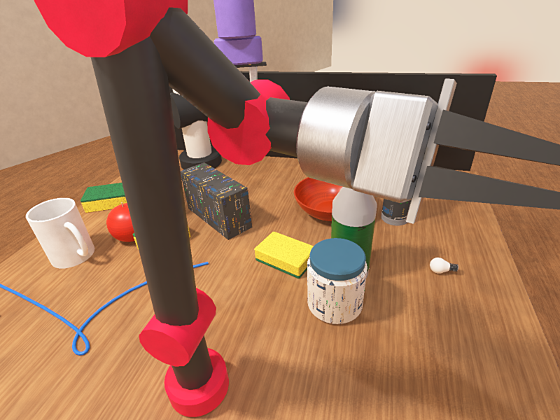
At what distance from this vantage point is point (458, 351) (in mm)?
483

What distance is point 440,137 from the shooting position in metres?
0.218

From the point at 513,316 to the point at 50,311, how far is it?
28.89 inches

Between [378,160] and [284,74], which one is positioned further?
[284,74]

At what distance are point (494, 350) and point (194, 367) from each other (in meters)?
0.404

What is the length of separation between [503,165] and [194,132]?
2369mm

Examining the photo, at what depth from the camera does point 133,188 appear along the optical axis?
260mm

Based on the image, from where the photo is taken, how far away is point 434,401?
428 millimetres

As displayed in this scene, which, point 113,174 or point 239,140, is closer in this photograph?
point 239,140

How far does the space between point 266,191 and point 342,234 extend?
0.364 metres

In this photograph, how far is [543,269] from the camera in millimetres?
1597

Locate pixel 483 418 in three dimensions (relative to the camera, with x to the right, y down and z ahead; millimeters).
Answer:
(240, 246, 409)

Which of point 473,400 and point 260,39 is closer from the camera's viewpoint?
point 473,400

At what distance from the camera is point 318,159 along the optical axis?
24.9 cm

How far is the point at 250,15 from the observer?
22.79 inches

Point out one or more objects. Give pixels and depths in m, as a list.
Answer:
- sponge (103, 197): 0.819 m
- box (217, 199): 0.677 m
- bulb (442, 266): 0.593 m

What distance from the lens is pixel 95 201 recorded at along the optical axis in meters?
0.820

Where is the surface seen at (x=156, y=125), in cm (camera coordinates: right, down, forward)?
(-8.4, -5.8, 23.7)
